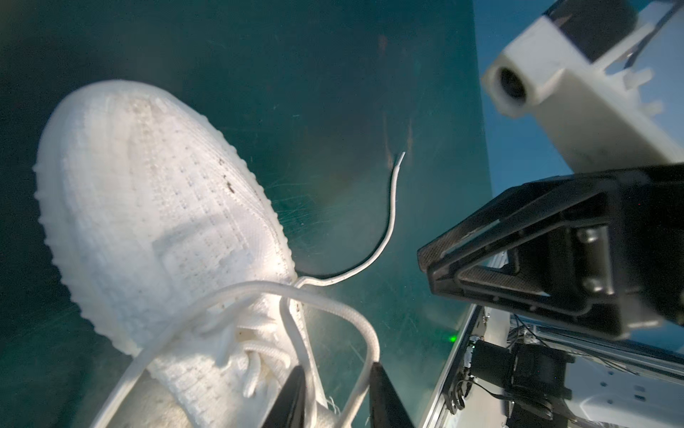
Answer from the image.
how far the shoe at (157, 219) from gripper fingers
Tell me briefly. -> Close to 3.6 inches.
